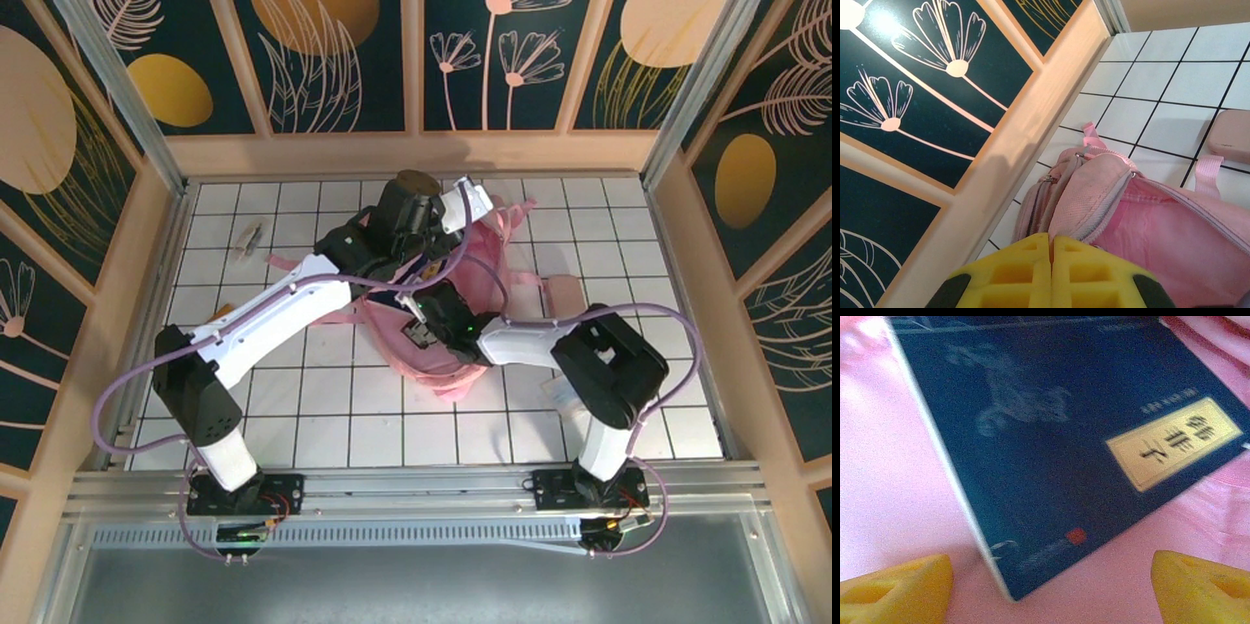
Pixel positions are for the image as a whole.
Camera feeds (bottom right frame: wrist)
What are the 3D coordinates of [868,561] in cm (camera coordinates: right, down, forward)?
(-6.5, 3.3, 9.2)

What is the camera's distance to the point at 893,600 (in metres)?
0.062

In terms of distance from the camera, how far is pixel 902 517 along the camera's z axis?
10.1 cm

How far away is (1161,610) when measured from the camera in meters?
0.086

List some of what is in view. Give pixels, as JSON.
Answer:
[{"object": "thin dark blue book", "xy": [1057, 439]}, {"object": "backpack", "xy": [878, 477]}]

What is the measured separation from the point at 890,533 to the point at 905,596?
0.040m

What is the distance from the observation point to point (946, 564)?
3.53 inches

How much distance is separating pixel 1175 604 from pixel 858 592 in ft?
0.302

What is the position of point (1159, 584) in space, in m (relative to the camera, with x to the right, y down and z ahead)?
(0.040, 0.039, 0.087)

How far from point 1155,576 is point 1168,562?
0.013 metres

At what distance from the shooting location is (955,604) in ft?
0.315

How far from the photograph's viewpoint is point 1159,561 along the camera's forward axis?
0.086 m

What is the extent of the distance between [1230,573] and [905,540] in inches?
4.35

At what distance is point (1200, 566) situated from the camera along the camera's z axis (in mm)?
75

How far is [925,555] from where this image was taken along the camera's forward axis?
3.89 inches
